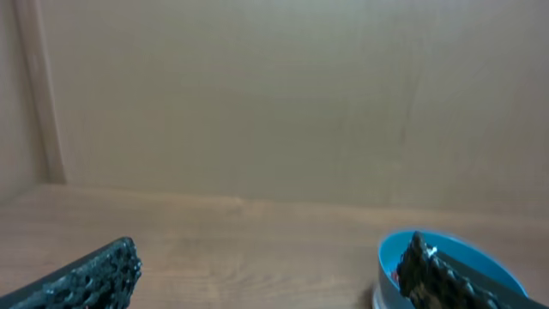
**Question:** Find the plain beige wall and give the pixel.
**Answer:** 275,102

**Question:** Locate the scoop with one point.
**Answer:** can't see any scoop

